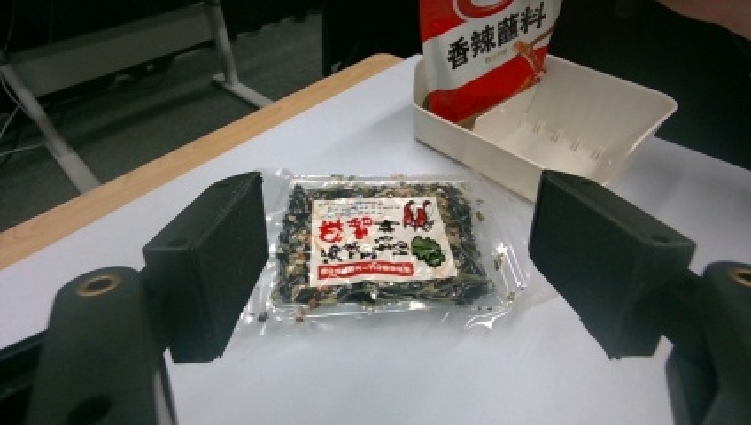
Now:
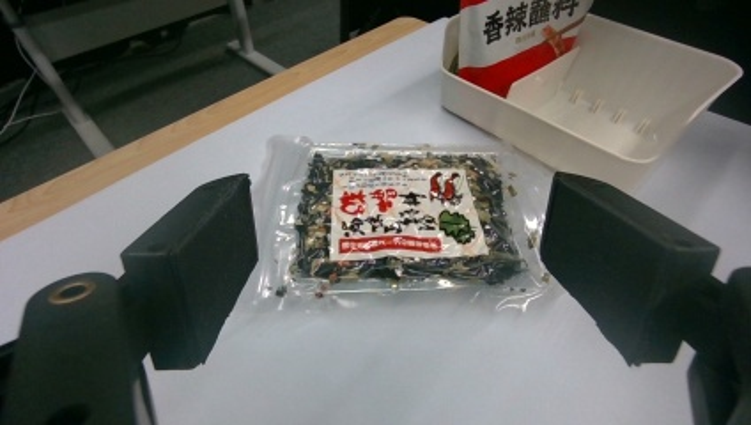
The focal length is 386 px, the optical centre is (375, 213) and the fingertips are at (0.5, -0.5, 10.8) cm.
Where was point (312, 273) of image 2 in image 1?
[293, 299]
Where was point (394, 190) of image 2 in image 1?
[369, 218]
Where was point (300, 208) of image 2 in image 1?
[281, 237]
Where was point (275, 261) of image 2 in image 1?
[258, 288]
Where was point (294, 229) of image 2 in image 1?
[276, 257]
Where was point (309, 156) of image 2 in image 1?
[289, 188]
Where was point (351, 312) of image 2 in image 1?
[330, 335]
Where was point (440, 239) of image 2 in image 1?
[412, 264]
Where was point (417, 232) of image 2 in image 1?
[391, 257]
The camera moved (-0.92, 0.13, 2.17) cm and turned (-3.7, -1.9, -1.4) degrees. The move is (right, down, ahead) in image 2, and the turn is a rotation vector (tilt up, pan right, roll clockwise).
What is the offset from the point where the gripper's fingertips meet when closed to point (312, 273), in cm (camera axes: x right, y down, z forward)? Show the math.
Match in image 1: (293, 299)
Lens distortion: small
Without the rotation = (293, 299) rotated by (3.7, 1.9, 1.4) degrees = (305, 271)
Parallax in x = 305 - 312 = -7 px, too small to triangulate
Depth ~ 28.0 cm
Right of the camera = (x - centre x) * depth / focal length = (312 - 375) * 28.0 / 386 = -4.6 cm
Down from the camera = (y - centre y) * depth / focal length = (273 - 213) * 28.0 / 386 = 4.4 cm
Offset = (right, down, depth) - fingertips = (-4.6, 4.4, 28.0) - (0.5, -0.5, 10.8) = (-5.1, 4.9, 17.2) cm
If I closed now, would that point be between the fingertips? no
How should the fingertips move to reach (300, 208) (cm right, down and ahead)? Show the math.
Match in image 1: (281, 237)
Lens distortion: small
Without the rotation = (281, 237) rotated by (3.7, 1.9, 1.4) degrees = (294, 210)
Parallax in x = 294 - 300 = -6 px, too small to triangulate
Depth ~ 31.8 cm
Right of the camera = (x - centre x) * depth / focal length = (300 - 375) * 31.8 / 386 = -6.2 cm
Down from the camera = (y - centre y) * depth / focal length = (208 - 213) * 31.8 / 386 = -0.4 cm
Offset = (right, down, depth) - fingertips = (-6.2, -0.4, 31.8) - (0.5, -0.5, 10.8) = (-6.7, 0.1, 21.0) cm
If I closed now, would that point be between the fingertips? no
